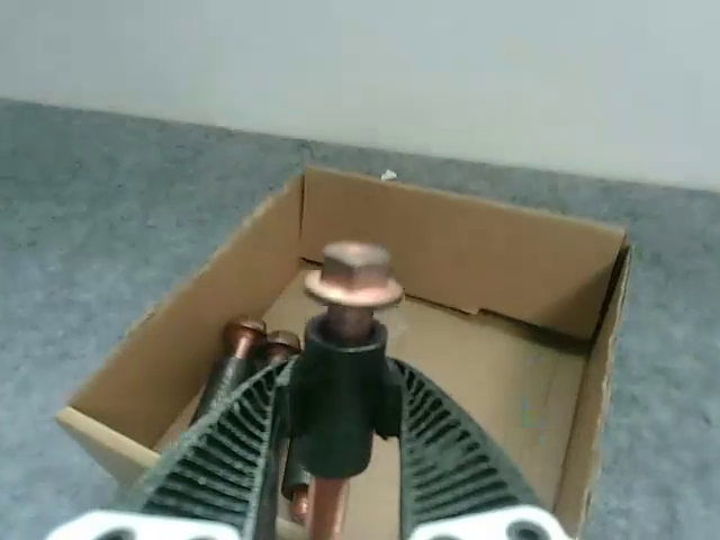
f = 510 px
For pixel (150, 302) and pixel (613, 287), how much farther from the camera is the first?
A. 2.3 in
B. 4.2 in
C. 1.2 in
A
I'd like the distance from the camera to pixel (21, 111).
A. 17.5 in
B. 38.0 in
A
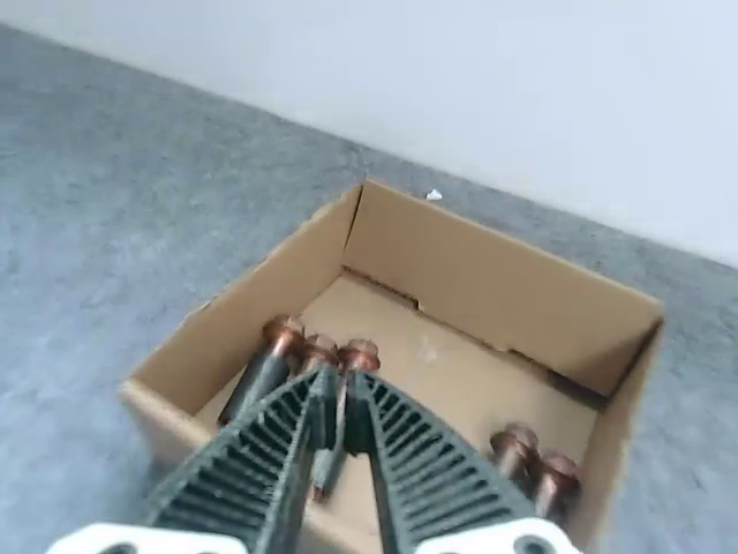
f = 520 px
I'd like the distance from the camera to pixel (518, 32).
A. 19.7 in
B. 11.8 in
B
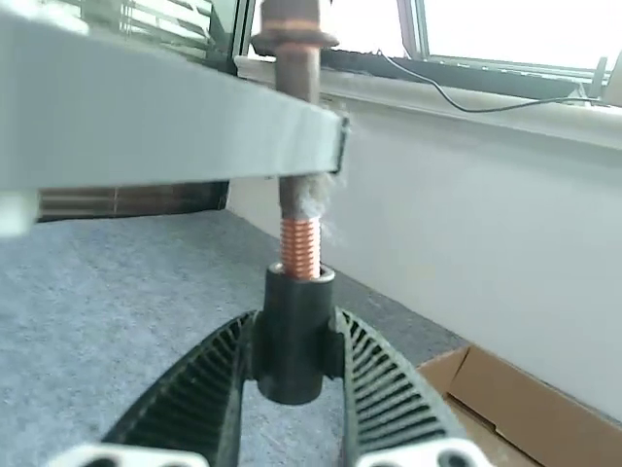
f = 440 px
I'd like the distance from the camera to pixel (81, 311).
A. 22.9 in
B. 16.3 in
B
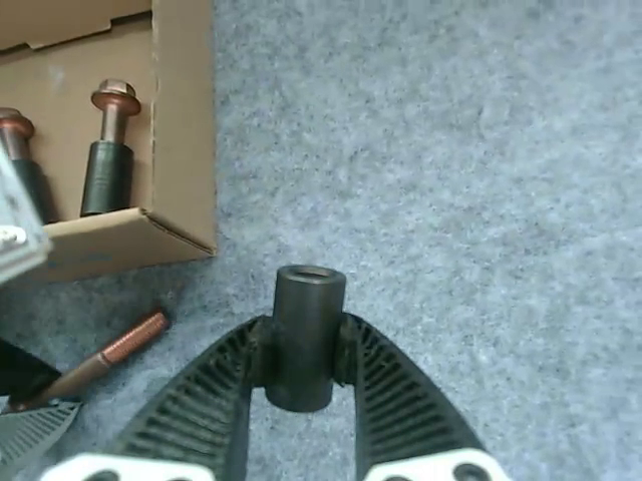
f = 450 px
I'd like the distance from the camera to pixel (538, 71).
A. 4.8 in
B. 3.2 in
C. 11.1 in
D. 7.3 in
D
